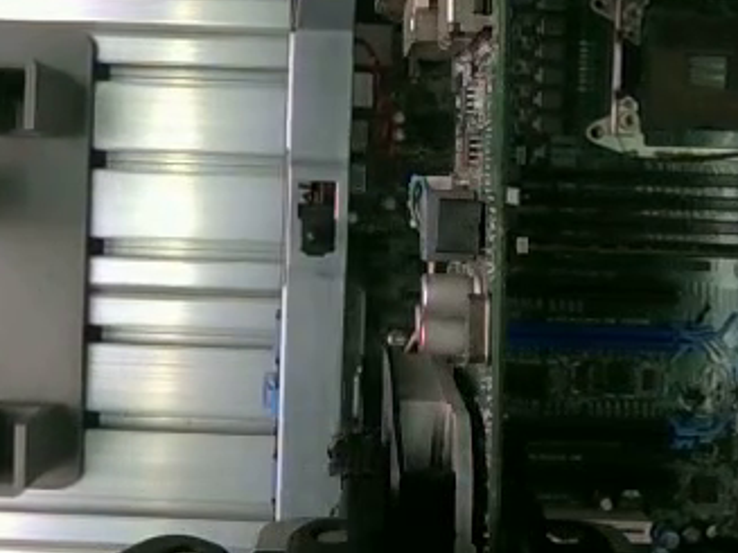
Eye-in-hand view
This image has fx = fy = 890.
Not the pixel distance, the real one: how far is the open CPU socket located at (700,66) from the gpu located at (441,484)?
30.2 cm
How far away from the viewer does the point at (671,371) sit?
38.6 cm
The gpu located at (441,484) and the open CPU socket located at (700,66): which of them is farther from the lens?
the open CPU socket
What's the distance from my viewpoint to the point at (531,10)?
37.3 cm
